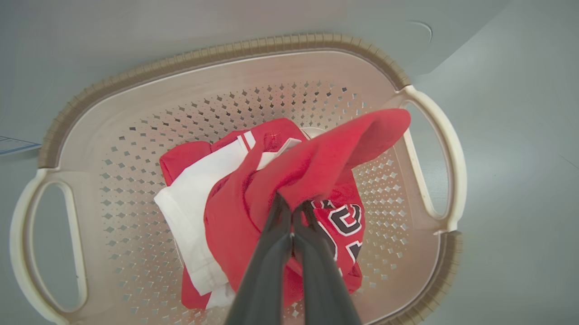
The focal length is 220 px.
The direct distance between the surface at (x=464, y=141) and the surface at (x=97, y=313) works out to 19.2 inches.
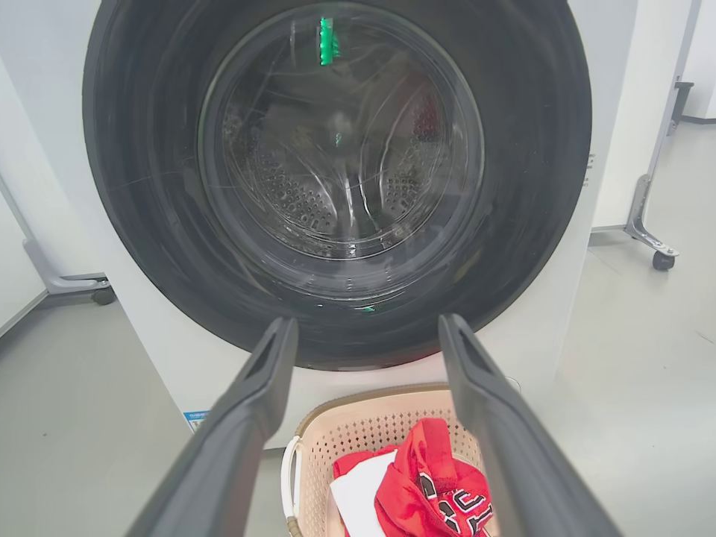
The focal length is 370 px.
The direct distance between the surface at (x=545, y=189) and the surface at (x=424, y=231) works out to 5.5 inches.
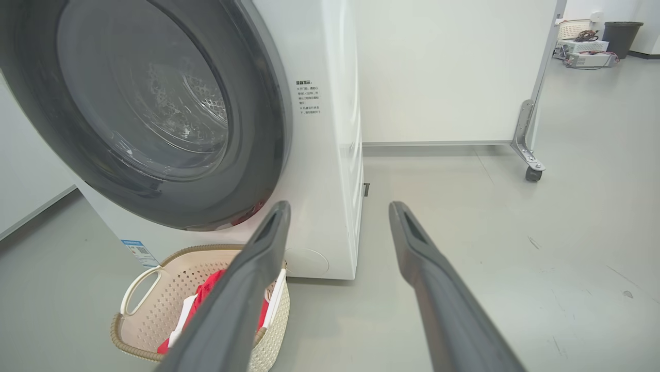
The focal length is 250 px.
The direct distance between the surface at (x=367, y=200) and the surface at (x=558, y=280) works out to 21.2 inches.
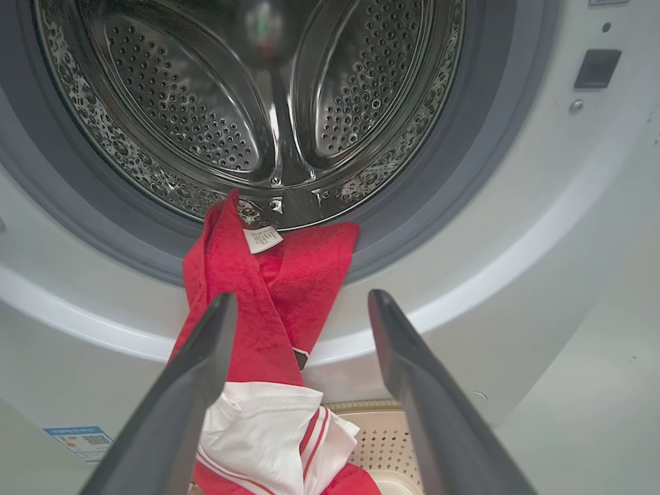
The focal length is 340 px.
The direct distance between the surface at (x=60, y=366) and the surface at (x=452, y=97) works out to 14.8 inches.
